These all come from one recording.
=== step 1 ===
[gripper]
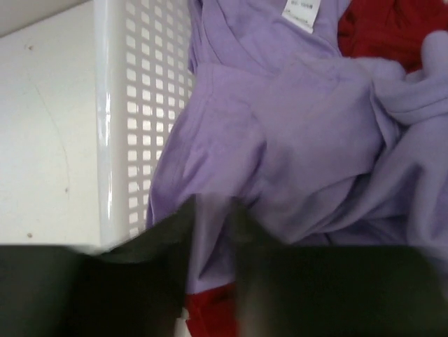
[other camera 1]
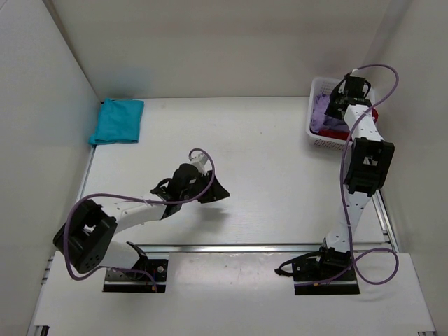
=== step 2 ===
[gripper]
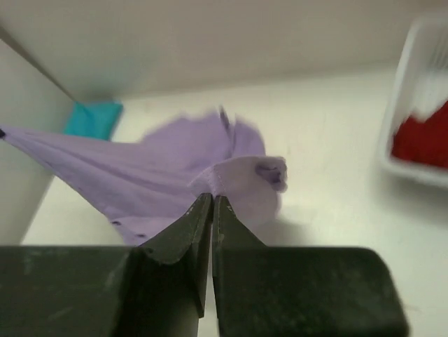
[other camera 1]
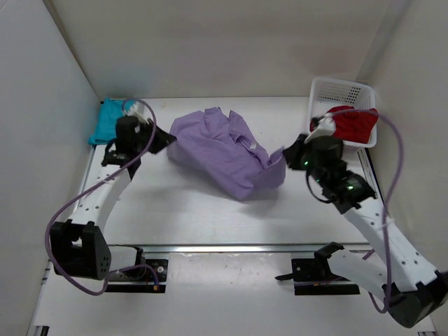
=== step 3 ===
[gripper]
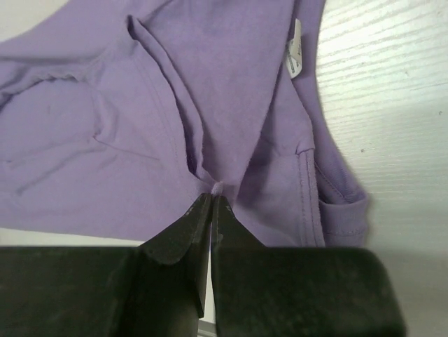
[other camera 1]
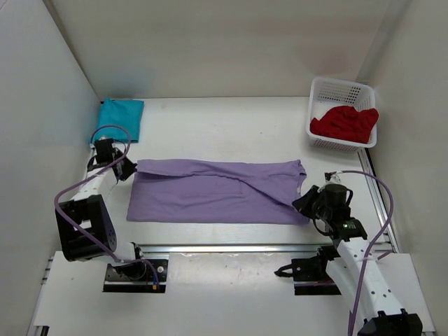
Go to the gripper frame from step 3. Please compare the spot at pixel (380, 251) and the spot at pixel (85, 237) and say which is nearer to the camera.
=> That's the spot at pixel (380, 251).
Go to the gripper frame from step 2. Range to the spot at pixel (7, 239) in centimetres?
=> Maybe 73.9 cm.
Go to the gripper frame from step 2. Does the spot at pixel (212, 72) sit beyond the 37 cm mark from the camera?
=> yep
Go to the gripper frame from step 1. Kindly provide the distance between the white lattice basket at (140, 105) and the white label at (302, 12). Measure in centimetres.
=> It's about 13.7 cm.
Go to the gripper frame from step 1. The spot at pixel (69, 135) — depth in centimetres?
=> Its depth is about 29.2 cm.
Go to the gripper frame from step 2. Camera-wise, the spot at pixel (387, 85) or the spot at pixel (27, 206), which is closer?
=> The spot at pixel (387, 85) sits closer.
